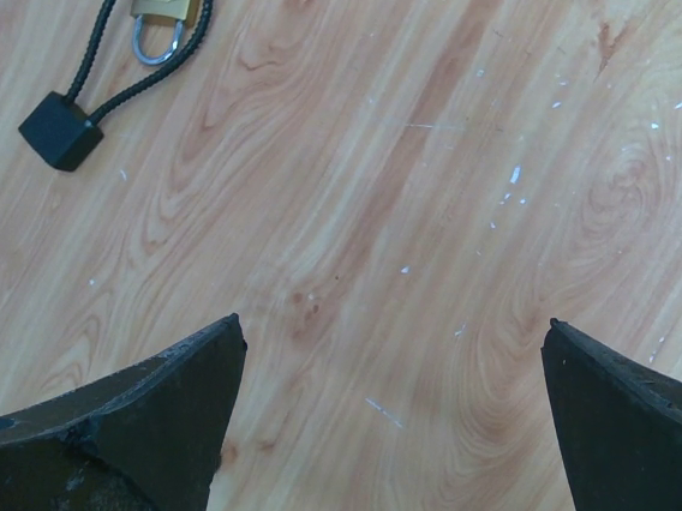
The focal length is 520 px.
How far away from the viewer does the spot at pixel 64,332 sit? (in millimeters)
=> About 318 mm from the camera.
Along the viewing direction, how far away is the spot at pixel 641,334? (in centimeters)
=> Estimated at 21.8 cm.
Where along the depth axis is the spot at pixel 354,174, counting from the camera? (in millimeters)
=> Looks like 269 mm.
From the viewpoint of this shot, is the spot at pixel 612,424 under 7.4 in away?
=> yes
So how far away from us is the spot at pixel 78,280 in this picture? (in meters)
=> The depth is 0.318 m.
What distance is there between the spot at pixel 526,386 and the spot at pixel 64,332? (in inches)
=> About 10.3 in apart.
